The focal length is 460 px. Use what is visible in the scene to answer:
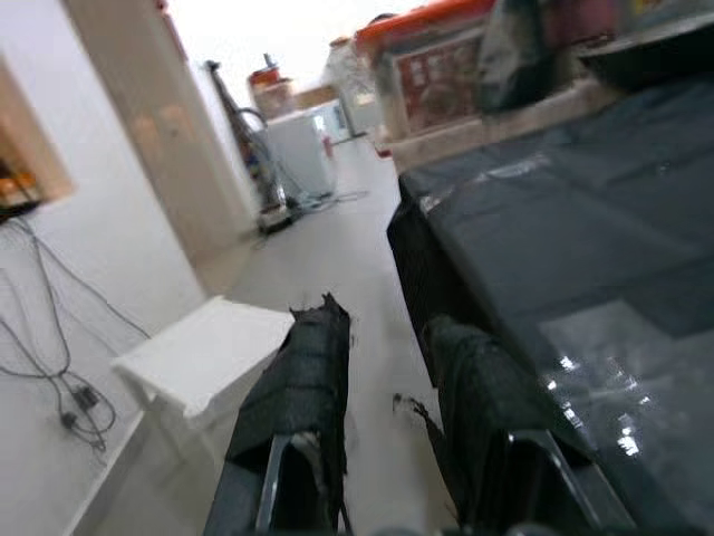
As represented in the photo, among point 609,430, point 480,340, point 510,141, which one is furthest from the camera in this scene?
point 510,141

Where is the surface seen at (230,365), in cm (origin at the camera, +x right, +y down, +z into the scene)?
(-29.2, 20.9, 103.3)

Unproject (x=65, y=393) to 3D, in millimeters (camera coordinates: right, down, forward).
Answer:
(-835, 341, 1301)

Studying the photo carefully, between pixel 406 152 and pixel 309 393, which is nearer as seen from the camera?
pixel 309 393

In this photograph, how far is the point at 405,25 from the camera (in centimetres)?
105.5

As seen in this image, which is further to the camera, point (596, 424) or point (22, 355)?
point (22, 355)

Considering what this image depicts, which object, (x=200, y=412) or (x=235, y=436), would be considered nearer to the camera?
(x=235, y=436)

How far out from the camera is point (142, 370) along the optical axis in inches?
45.52

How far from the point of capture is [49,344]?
1.300 meters

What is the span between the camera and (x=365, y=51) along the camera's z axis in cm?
116.7

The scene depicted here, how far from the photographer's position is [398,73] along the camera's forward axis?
3.579 ft

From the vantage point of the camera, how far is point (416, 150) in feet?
3.666

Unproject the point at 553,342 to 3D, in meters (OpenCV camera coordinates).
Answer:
(0.113, 0.041, 0.268)

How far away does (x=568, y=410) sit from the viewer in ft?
0.723

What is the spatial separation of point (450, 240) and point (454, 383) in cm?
39.1

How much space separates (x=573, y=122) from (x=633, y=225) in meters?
0.438

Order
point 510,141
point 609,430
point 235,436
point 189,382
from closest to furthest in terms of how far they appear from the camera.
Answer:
point 235,436, point 609,430, point 510,141, point 189,382

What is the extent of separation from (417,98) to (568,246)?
84.7cm

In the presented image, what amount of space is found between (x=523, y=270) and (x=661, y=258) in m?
0.089

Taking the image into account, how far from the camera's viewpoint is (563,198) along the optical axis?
0.458 metres

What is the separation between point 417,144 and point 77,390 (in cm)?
118.8

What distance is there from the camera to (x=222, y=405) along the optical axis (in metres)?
0.931

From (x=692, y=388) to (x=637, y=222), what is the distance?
0.638ft
